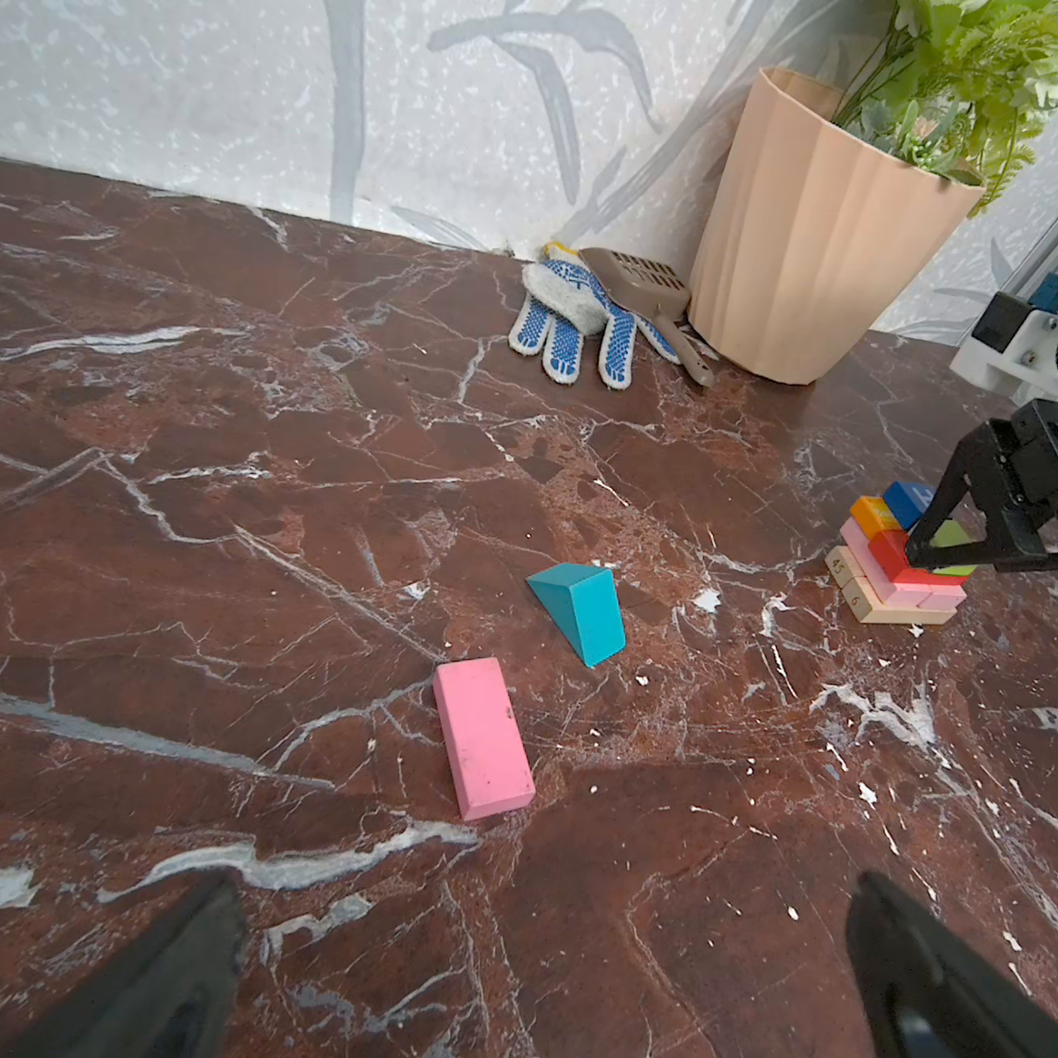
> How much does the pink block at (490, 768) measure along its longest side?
Approximately 6.2 cm.
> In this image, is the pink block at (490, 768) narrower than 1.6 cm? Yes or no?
No
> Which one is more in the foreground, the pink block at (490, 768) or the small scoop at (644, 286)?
Should be the pink block.
